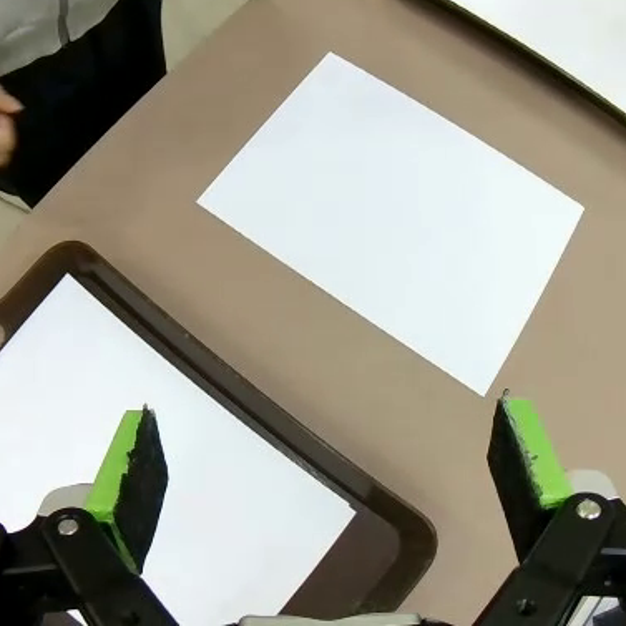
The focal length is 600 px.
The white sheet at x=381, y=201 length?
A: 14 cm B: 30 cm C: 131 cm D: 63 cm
B
